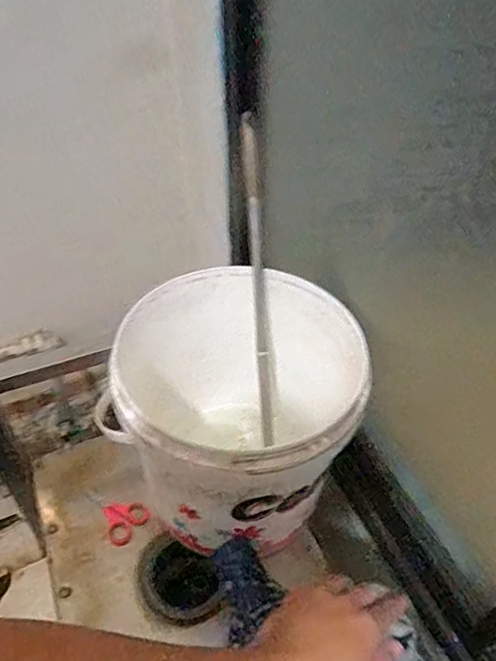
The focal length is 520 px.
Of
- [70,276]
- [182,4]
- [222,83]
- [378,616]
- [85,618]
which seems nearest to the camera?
[378,616]

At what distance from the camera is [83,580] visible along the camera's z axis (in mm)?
734

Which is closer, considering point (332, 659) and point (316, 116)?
point (332, 659)

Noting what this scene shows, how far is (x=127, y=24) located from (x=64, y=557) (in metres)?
0.853

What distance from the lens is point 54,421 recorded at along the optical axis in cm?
130.7

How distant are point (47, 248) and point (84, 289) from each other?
0.127 meters

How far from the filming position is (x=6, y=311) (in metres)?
1.068

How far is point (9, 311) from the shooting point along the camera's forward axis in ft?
3.513

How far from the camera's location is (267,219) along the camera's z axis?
0.809 m

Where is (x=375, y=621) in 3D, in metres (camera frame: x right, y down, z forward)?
(0.109, 0.249, 0.447)

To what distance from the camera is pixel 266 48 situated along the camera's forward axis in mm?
682

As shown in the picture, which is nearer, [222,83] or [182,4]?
[222,83]

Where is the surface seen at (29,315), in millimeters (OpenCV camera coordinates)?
(-457, -32, 1093)

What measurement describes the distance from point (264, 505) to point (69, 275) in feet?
2.295

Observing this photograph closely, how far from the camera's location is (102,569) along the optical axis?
29.24 inches

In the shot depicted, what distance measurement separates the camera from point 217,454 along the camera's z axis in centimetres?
53.2

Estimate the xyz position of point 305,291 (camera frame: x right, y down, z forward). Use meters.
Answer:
(0.079, -0.055, 0.725)

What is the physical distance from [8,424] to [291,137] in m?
0.953

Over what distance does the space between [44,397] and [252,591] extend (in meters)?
0.840

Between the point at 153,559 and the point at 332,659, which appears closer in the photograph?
the point at 332,659

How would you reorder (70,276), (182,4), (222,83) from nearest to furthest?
(222,83)
(182,4)
(70,276)

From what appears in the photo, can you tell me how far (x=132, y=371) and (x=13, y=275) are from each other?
39.3 centimetres

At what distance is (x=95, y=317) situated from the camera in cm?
118.1
